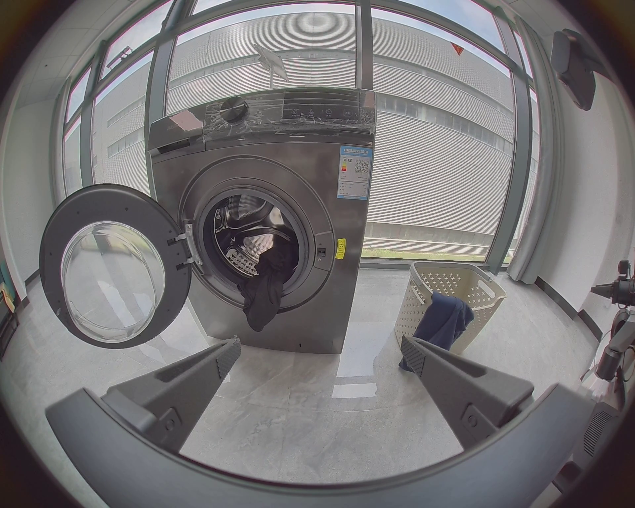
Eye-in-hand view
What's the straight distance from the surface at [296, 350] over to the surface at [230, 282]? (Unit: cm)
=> 37.2 cm
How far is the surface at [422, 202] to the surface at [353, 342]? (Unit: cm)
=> 107.6 cm
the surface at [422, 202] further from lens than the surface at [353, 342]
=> yes
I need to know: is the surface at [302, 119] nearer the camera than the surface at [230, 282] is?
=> yes
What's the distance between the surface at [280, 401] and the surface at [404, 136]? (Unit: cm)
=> 153.0 cm
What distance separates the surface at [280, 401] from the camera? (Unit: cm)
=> 46.0 cm
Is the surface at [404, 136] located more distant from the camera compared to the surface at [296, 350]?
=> yes
